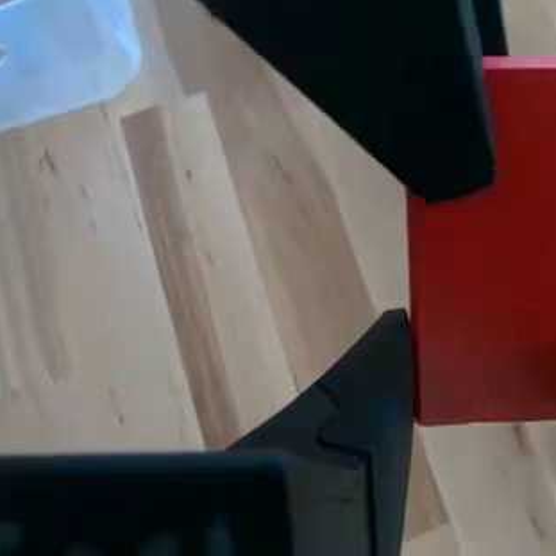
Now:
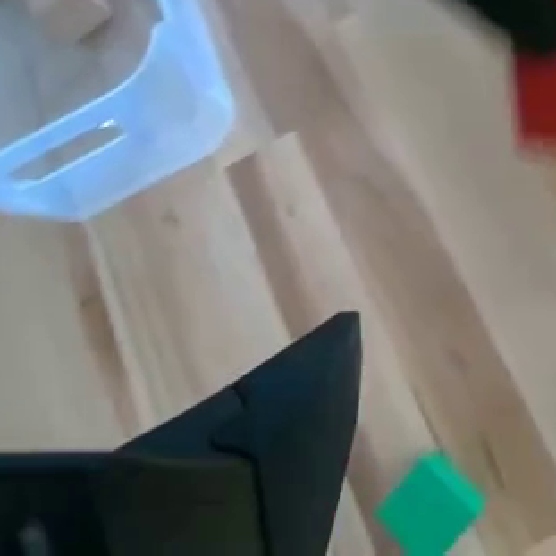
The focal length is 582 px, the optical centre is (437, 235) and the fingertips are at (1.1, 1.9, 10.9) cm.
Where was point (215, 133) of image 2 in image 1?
[115, 78]
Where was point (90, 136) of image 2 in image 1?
out of view
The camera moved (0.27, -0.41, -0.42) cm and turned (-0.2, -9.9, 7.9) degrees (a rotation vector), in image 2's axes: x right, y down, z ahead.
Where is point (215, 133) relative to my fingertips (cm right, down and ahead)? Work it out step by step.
In image 1: (115, 78)
Lens distortion: small
Without the rotation = (115, 78) rotated by (0.2, 9.9, -7.9) degrees = (219, 124)
Parallax in y = 124 - 133 = -9 px, too small to triangulate
Depth ~ 31.1 cm
Right of the camera = (x - centre x) * depth / focal length = (215 - 437) * 31.1 / 582 = -11.9 cm
Down from the camera = (y - centre y) * depth / focal length = (133 - 235) * 31.1 / 582 = -5.5 cm
Offset = (right, down, depth) - fingertips = (-11.9, -5.5, 31.1) - (1.1, 1.9, 10.9) = (-13.0, -7.4, 20.2) cm
If I closed now, would that point be between the fingertips? no
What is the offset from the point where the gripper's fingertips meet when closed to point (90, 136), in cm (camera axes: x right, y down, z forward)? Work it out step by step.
In image 1: out of view, so can't triangulate
Depth ~ 25.8 cm
Right of the camera ~ -15.6 cm
Down from the camera ~ -4.4 cm
Offset = (right, down, depth) - fingertips = (-15.6, -4.4, 25.8) - (1.1, 1.9, 10.9) = (-16.7, -6.3, 14.9) cm
If I closed now, would that point be between the fingertips? no
